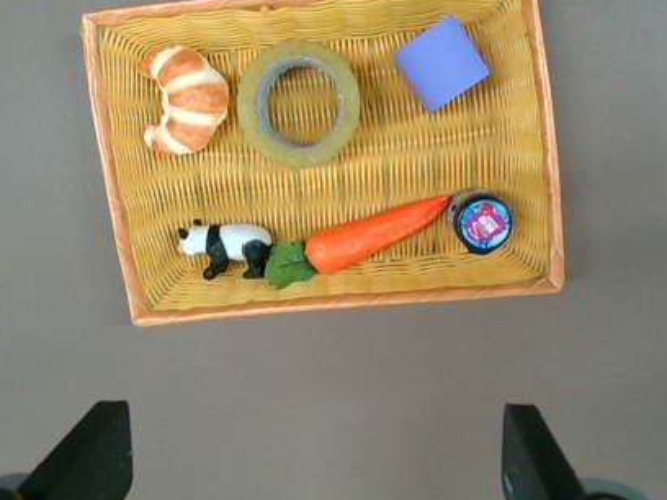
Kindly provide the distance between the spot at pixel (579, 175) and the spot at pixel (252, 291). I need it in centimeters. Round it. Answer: roughly 33 cm
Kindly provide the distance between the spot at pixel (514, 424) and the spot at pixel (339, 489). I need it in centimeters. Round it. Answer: roughly 58 cm
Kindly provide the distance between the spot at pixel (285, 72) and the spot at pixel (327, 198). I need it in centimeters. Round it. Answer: roughly 13 cm
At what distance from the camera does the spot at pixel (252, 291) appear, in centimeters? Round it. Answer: roughly 60 cm
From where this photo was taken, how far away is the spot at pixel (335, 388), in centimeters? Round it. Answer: roughly 66 cm
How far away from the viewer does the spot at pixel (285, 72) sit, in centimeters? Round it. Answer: roughly 60 cm
